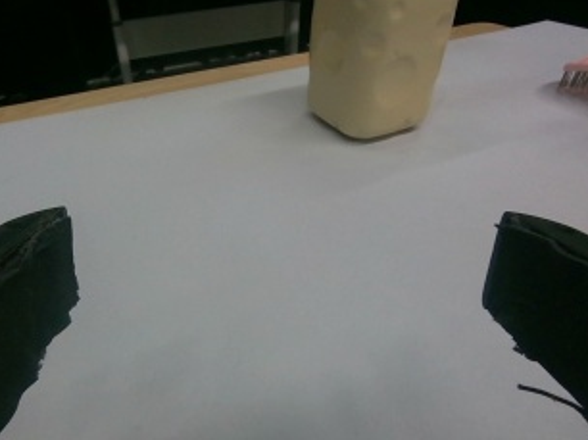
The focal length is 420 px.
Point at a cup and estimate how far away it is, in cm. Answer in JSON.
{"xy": [383, 18], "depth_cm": 27.2}
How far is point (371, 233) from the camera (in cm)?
25.0
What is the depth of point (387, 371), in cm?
17.9
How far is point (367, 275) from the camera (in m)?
0.223
